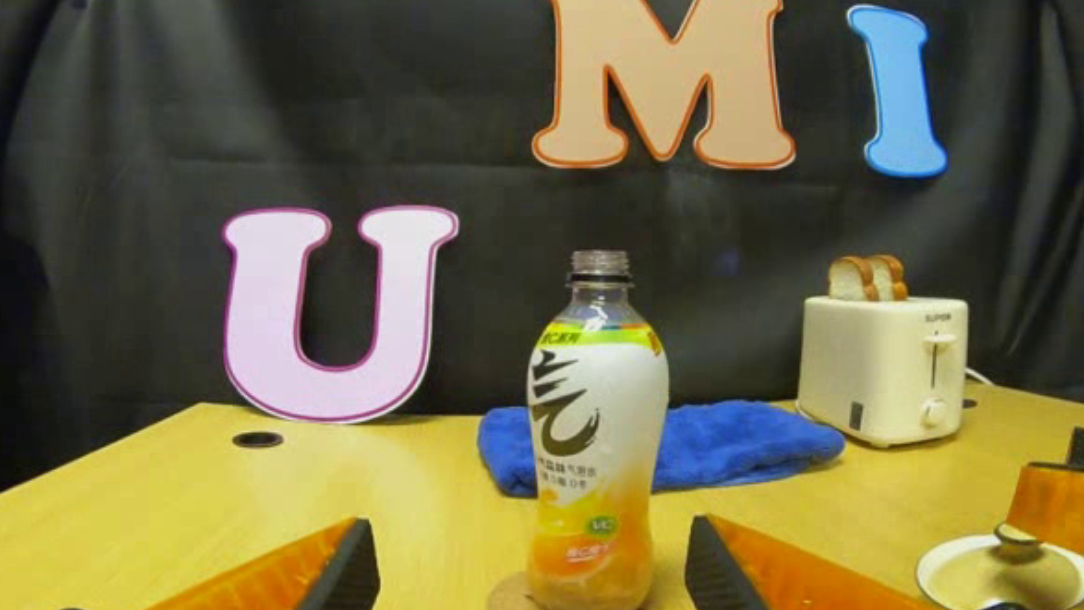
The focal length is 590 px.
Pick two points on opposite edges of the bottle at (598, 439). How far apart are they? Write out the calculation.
Real size ≈ 5.4 cm
Edge pixels: (534, 439), (660, 439)
Apparent size = 660 - 534 = 126 px
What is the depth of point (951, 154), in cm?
70.4
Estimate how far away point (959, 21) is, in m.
0.681
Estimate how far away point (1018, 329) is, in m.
0.667
